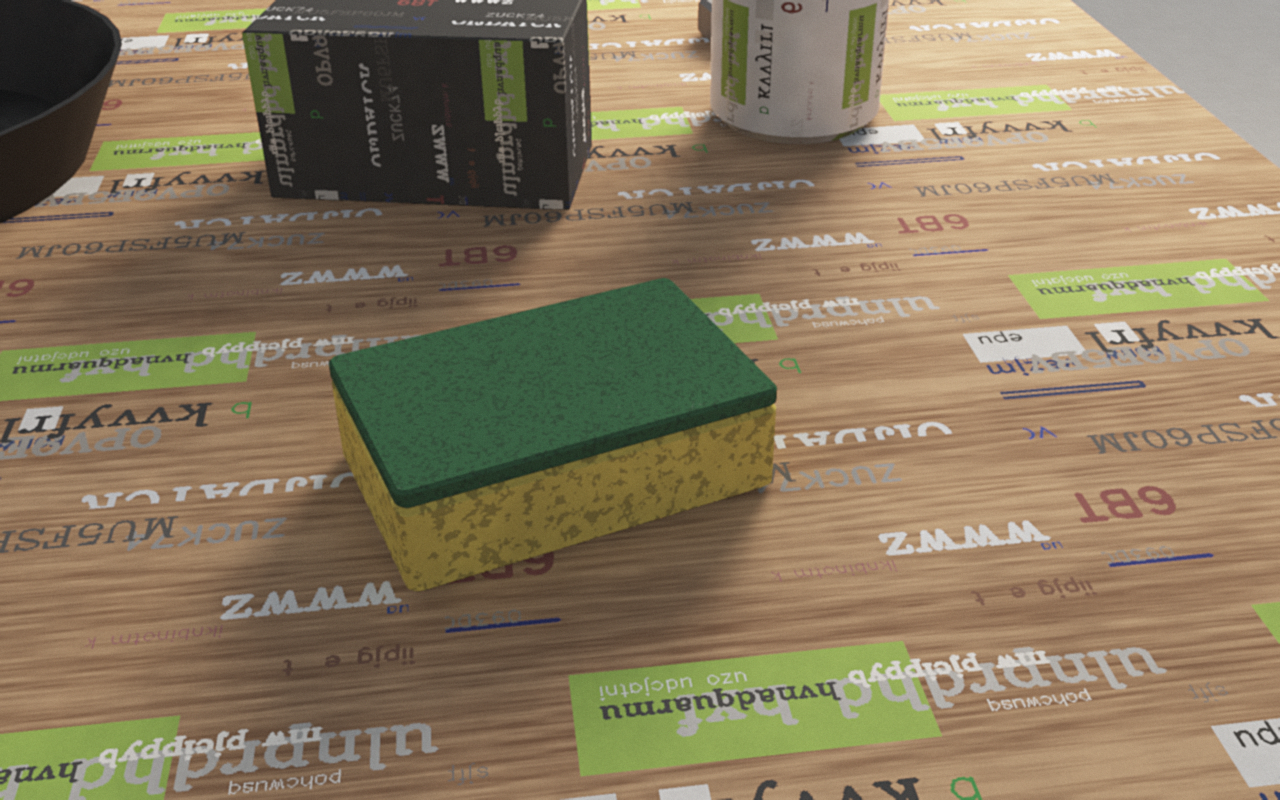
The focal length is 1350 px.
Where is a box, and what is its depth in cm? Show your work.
Location: (423, 100)
Edges: (254, 105), (590, 105)
Apparent span = 590 − 254 = 336 px
Actual span ≈ 13.8 cm
Depth = focal length × actual span ÷ apparent span = 1350 × 13.8 ÷ 336 = 55.4 cm
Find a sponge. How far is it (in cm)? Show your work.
Location: (549, 428)
Edges: (356, 480), (750, 359)
Apparent span = √((750 − 356)² + (480 − 359)²) = 412 px
Actual span ≈ 11.9 cm
Depth = focal length × actual span ÷ apparent span = 1350 × 11.9 ÷ 412 = 39.0 cm
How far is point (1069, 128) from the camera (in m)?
0.621
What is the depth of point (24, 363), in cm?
46.3
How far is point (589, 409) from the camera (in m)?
0.374
